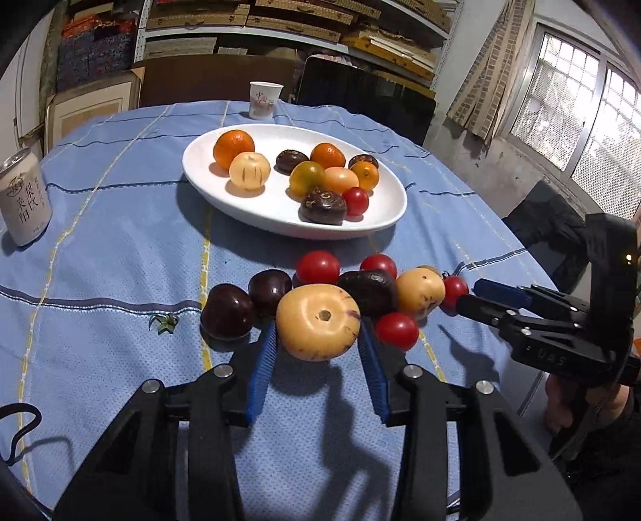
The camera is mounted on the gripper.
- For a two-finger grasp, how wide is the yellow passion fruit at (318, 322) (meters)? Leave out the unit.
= 0.039
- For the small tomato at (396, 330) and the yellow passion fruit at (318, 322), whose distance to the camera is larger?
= small tomato
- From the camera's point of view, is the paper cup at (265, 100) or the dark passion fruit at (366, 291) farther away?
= paper cup
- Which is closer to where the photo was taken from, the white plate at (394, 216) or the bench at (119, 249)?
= bench
